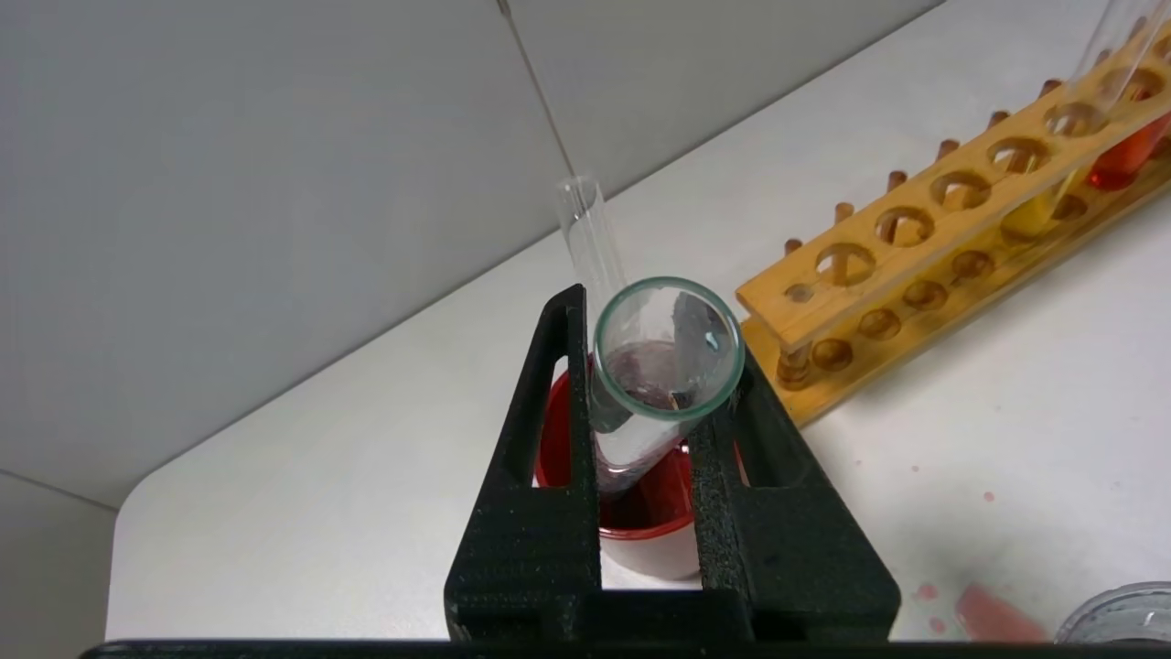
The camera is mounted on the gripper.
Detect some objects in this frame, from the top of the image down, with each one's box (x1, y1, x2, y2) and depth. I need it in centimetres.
1. wooden test tube rack: [736, 26, 1171, 427]; 22.8 cm
2. glass test tube: [557, 176, 627, 341]; 41.5 cm

